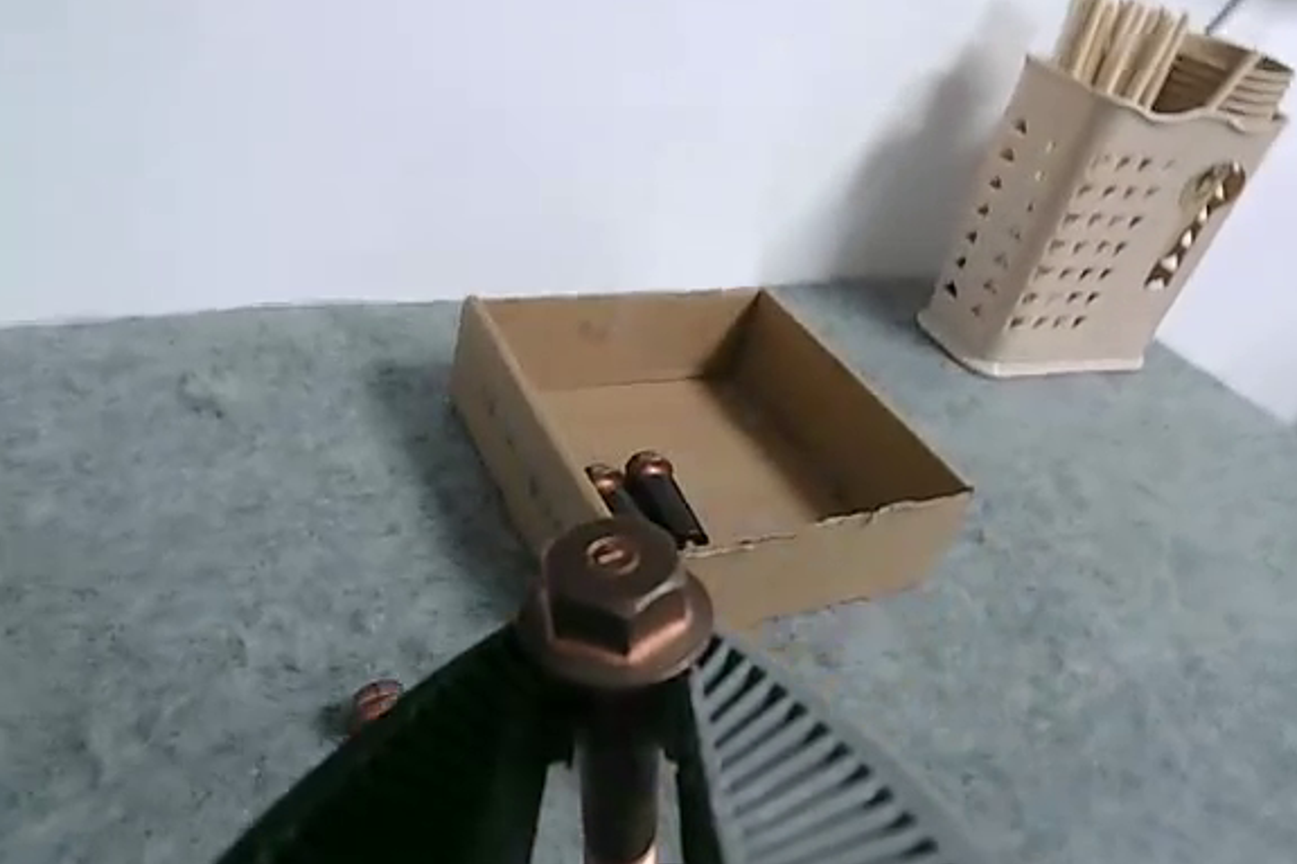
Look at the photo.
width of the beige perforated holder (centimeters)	14.9
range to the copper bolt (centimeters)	11.2
